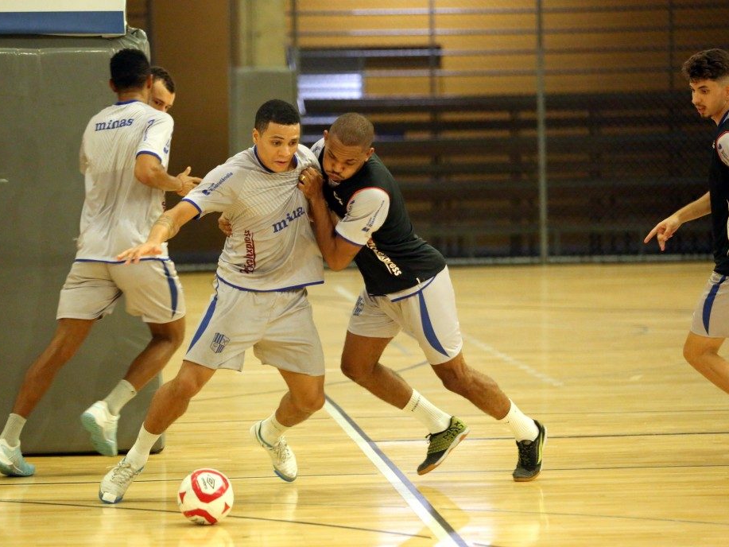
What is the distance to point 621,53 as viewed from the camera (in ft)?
108

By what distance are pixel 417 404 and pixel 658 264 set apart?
70.0 ft

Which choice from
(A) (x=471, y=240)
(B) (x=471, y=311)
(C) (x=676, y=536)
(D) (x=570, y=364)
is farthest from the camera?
(A) (x=471, y=240)

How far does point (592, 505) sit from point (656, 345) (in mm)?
7886

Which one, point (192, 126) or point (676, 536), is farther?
point (192, 126)

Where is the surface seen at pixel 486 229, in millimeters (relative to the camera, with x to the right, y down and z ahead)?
(1886, -680, 30681)

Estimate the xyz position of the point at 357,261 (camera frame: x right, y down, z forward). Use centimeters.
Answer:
(-3, -5, 829)

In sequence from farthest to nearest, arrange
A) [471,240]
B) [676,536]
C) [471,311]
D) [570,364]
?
1. [471,240]
2. [471,311]
3. [570,364]
4. [676,536]

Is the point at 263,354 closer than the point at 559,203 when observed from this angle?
Yes

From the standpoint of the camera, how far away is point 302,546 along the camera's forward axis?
682 centimetres

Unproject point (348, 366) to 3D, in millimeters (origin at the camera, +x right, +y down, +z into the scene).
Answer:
(-67, 393, 8375)

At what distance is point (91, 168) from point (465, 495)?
7.38 feet

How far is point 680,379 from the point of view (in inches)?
505

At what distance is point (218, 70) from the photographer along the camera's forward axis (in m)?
31.7

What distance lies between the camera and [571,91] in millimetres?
33018

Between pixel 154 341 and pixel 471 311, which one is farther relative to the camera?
pixel 471 311

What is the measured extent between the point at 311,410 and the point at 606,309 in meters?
11.7

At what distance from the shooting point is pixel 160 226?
729 centimetres

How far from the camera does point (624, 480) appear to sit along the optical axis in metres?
8.32

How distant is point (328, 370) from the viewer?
46.3 feet

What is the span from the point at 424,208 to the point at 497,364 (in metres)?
17.8

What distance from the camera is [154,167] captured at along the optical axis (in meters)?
8.45

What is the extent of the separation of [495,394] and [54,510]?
1872mm
